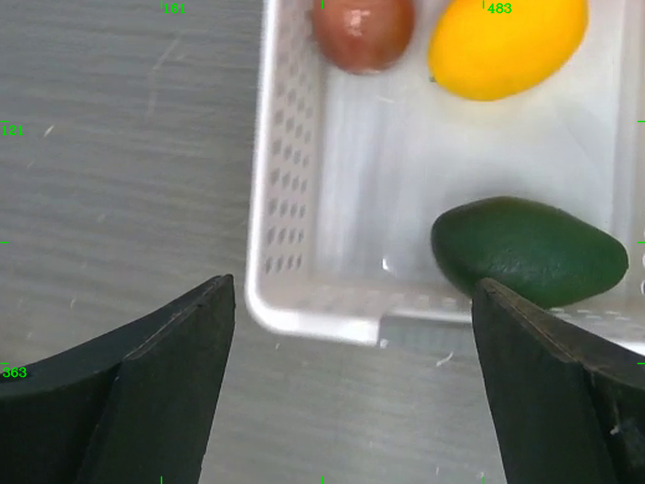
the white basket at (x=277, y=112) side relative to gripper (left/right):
Left.
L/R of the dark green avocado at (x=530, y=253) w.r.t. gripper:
Right.
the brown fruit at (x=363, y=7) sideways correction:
0.5 centimetres to the right.
